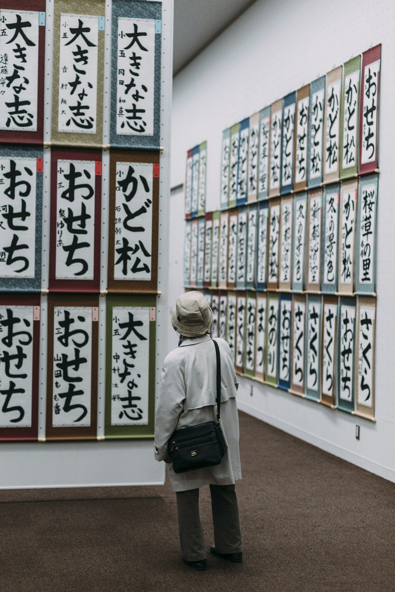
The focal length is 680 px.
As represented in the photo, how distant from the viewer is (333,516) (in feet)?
14.2

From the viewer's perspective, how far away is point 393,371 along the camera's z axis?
5227 millimetres

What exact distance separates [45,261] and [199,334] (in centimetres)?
149

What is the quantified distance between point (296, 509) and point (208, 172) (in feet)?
20.3

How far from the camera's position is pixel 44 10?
4441 millimetres

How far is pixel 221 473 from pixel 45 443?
5.13ft

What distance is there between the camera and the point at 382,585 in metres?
3.28

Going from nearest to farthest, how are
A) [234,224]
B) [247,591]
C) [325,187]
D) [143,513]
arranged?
[247,591]
[143,513]
[325,187]
[234,224]

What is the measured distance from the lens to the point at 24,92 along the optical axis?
4441 mm

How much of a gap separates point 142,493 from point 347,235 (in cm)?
276

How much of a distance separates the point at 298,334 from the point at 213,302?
2.84m

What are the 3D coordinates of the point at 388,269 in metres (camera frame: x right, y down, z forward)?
(1.49, -0.20, 5.30)

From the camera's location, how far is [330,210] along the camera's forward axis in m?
6.18

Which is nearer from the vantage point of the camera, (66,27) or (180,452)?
(180,452)

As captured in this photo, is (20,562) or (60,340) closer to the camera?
(20,562)

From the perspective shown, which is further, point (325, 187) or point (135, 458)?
point (325, 187)

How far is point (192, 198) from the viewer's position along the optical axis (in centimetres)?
1051

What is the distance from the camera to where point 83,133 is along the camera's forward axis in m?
4.53

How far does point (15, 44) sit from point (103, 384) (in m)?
2.30

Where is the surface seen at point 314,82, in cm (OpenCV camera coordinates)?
(112, -204, 651)

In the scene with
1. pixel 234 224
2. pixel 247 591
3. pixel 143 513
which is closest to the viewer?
pixel 247 591

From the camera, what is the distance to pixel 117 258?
15.0ft

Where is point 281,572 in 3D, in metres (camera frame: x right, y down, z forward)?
(0.42, 1.38, 3.40)
